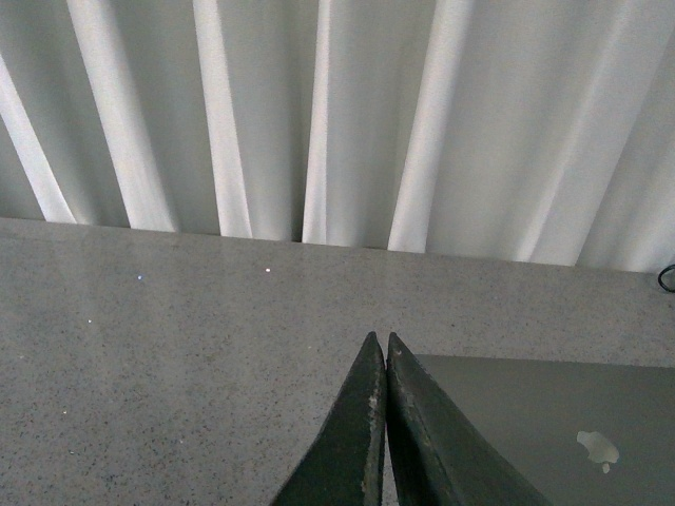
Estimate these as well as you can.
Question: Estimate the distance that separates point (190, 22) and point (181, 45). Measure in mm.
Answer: 33mm

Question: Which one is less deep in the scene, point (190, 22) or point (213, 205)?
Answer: Point (190, 22)

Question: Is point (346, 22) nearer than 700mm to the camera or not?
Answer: Yes

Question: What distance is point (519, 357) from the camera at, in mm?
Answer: 468mm

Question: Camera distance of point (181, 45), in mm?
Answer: 528mm

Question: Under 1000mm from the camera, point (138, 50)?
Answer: Yes

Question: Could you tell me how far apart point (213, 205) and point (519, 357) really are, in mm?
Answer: 487mm

